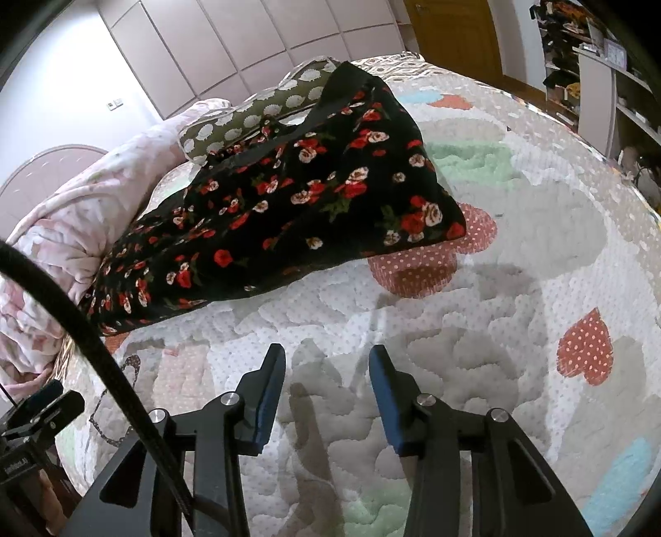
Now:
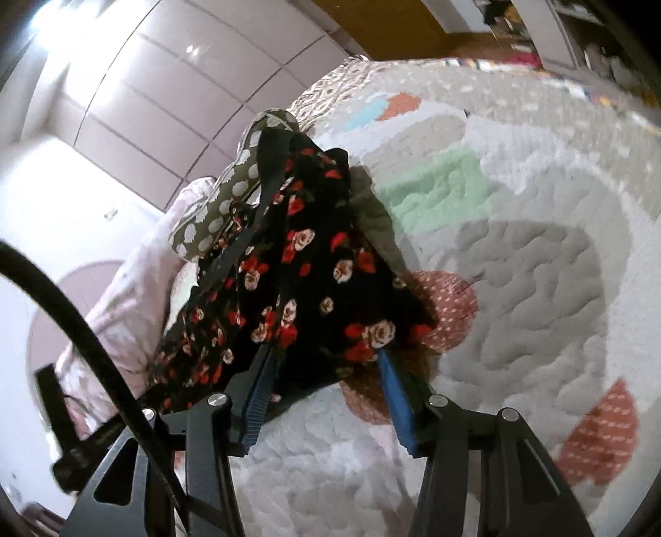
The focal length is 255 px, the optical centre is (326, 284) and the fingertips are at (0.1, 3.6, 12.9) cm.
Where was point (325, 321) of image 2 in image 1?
[395, 187]
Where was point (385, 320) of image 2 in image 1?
[438, 207]
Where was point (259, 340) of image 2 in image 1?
[299, 203]
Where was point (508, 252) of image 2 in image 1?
[521, 212]
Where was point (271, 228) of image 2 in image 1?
[336, 127]
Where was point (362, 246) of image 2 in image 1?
[426, 158]
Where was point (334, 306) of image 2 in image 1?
[406, 179]
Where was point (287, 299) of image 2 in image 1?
[357, 167]
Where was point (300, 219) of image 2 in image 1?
[374, 126]
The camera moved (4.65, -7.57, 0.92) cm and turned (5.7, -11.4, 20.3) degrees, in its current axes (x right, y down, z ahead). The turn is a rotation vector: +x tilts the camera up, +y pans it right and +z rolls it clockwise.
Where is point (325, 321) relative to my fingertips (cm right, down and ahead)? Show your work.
Same point in image 1: (395, 187)
Lens distortion: too large to triangulate
Depth by eye ~ 12.3 cm
Right of the camera = (x - centre x) * depth / focal length = (325 - 326) * 12.3 / 255 = 0.0 cm
Down from the camera = (y - centre y) * depth / focal length = (321 - 284) * 12.3 / 255 = 1.8 cm
Offset = (right, down, depth) - fingertips = (0.0, 1.8, 12.3) - (0.1, 3.6, 12.9) = (-0.1, -1.8, -0.6) cm
Between the fingers? no
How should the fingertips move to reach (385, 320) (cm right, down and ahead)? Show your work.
Same point in image 1: (438, 207)
Lens distortion: too large to triangulate
Depth by eye ~ 11.8 cm
Right of the camera = (x - centre x) * depth / focal length = (385 - 326) * 11.8 / 255 = 2.7 cm
Down from the camera = (y - centre y) * depth / focal length = (320 - 284) * 11.8 / 255 = 1.7 cm
Offset = (right, down, depth) - fingertips = (2.7, 1.7, 11.8) - (0.1, 3.6, 12.9) = (2.6, -1.9, -1.1) cm
Between the fingers? no
